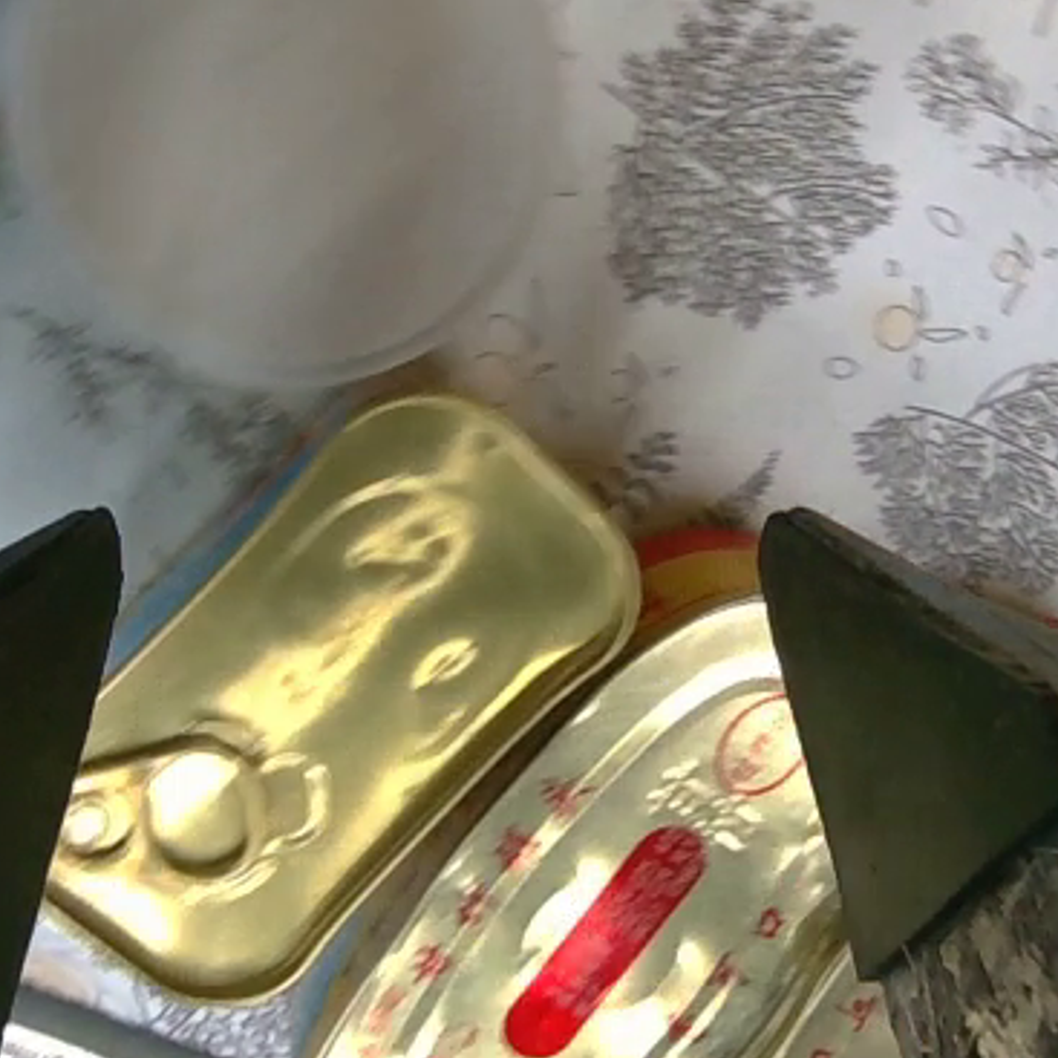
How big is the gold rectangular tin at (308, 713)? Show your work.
Real span ~ 9.9 cm
Endpoints: (91, 933), (552, 468)
Span in the image = sqrt((552 - 91)**2 + (933 - 468)**2) = 655 px
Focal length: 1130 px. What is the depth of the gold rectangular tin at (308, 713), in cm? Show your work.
Distance = focal length * real span / span in the image = 1130 * 9.9 / 655 = 17.1 cm
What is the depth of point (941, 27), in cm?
21.4
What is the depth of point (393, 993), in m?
0.187
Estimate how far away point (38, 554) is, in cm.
12.5
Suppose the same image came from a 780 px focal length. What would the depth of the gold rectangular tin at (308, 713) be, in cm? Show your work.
Distance = focal length * real span / span in the image = 780 * 9.9 / 655 = 11.8 cm
